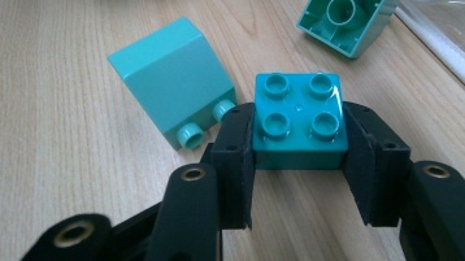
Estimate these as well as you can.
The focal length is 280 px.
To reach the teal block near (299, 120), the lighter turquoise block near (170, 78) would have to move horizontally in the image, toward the right.
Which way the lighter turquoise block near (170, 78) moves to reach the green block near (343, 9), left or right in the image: right.
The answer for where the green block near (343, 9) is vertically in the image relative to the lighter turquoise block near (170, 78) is up.
